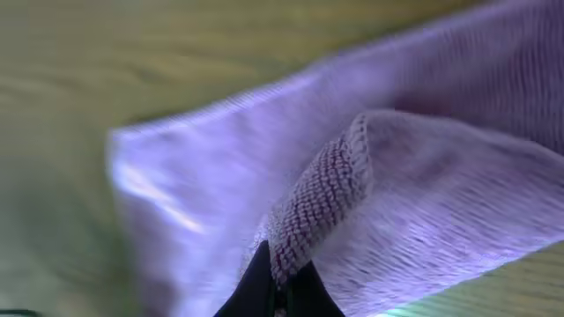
Q: The cloth at pixel 423,202 is how far from point 417,184 (centimeters)? A rough figure will do.
A: 1 centimeter.
Q: Point 426,131 is how far from point 62,52 (centimeters)? A rough figure will do.
A: 28 centimeters.
Q: Point 256,99 is how far from point 464,64 (centimeters)? A rough figure will do.
A: 11 centimeters.
Q: Point 303,263 is how far from point 241,242 (centimeters)? A rough figure will do.
A: 12 centimeters.
